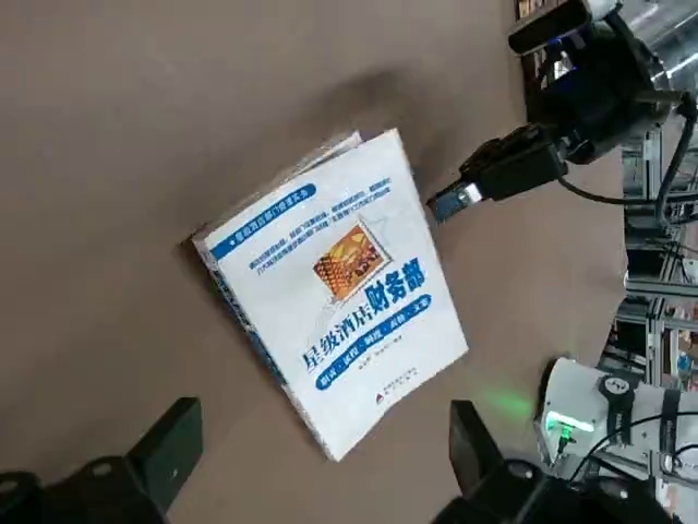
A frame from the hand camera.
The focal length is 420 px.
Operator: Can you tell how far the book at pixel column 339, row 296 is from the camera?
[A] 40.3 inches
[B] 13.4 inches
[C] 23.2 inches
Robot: B
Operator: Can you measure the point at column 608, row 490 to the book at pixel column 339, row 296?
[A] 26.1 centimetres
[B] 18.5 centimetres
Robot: A
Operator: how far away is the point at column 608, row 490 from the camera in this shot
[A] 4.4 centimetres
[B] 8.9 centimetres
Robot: B
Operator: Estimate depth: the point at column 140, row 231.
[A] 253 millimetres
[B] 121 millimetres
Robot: A
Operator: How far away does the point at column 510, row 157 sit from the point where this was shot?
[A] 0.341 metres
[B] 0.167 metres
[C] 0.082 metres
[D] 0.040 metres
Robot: A
